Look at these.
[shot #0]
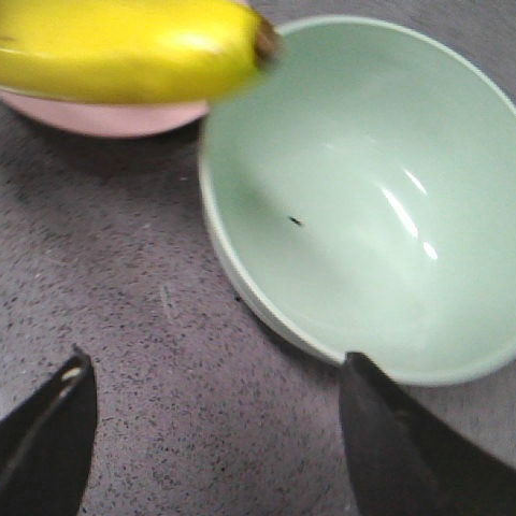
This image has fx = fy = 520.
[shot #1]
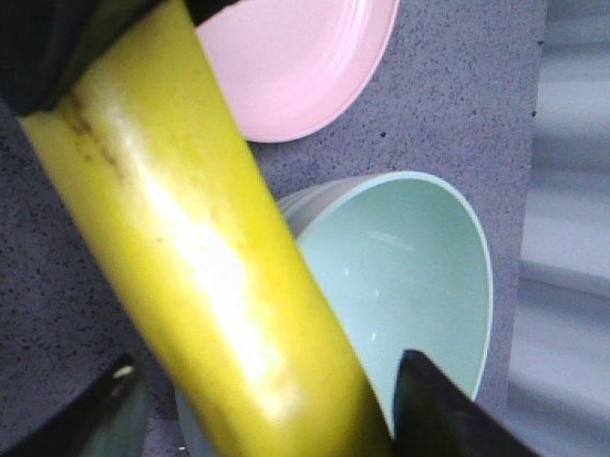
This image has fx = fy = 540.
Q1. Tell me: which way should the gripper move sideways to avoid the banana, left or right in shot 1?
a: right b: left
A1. a

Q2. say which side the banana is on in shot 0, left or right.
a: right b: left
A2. b

